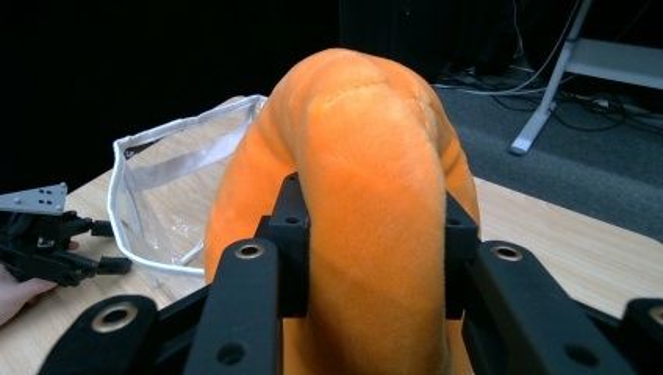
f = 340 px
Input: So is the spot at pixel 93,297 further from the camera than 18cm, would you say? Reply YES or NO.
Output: YES
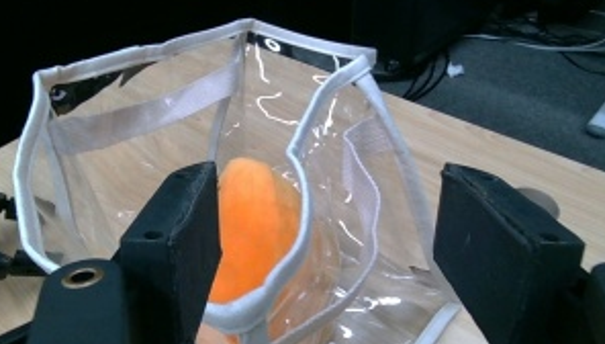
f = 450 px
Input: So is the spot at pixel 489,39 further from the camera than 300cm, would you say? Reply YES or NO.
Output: NO
